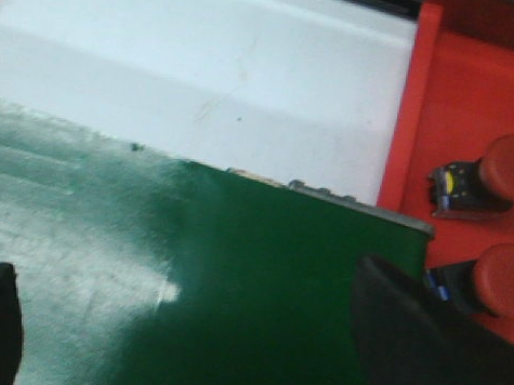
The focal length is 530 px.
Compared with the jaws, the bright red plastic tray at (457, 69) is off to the right.
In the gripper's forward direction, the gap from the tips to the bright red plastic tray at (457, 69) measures 0.276 meters.
